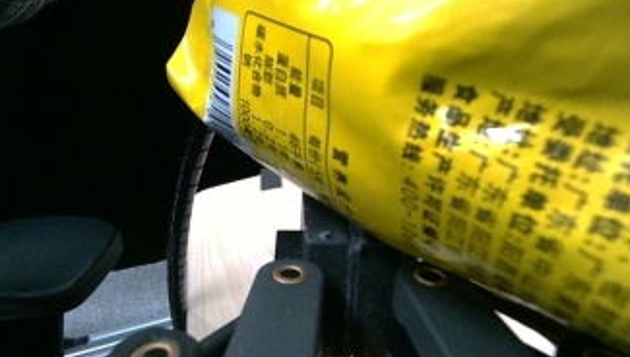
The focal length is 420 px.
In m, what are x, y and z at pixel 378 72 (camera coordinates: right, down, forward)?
(0.008, -0.014, 0.057)

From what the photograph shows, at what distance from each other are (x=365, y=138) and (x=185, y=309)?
0.257 metres

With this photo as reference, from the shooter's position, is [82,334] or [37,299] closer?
[37,299]

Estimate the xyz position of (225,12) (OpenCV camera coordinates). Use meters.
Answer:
(-0.016, -0.029, 0.073)

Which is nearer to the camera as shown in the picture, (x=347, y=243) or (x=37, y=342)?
(x=347, y=243)

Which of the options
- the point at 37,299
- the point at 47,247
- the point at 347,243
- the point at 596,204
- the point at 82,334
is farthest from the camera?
the point at 82,334

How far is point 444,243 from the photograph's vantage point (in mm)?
64

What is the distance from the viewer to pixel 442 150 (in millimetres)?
56

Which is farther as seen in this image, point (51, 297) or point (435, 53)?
point (51, 297)

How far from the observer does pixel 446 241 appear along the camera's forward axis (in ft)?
0.208

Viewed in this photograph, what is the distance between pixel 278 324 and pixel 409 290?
0.023 metres

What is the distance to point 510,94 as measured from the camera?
0.051 metres

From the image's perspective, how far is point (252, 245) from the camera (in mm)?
335

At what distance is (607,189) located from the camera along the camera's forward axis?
0.048m

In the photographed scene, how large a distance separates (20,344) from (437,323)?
341 millimetres

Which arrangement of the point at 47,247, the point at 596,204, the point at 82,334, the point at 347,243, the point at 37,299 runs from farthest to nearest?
the point at 82,334 > the point at 47,247 > the point at 37,299 > the point at 347,243 > the point at 596,204

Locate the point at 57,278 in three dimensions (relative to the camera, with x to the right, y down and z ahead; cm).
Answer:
(-16.7, 6.5, 26.3)

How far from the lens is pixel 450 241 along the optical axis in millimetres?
63

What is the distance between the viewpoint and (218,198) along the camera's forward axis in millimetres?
414

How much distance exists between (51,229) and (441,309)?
1.079 ft

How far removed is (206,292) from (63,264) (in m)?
0.096

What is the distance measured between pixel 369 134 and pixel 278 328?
0.031m

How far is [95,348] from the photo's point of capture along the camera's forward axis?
1.109 meters
